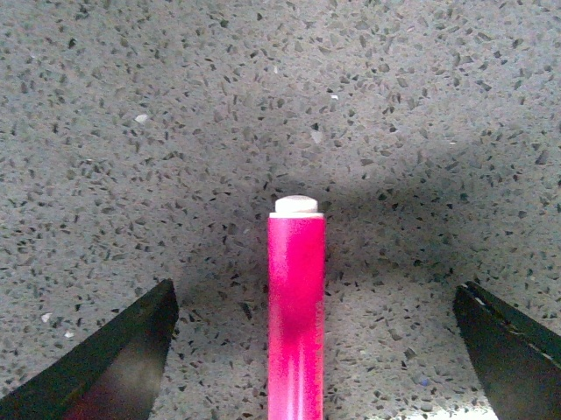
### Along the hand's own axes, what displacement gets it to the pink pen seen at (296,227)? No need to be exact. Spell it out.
Left zero centimetres; up two centimetres; forward zero centimetres

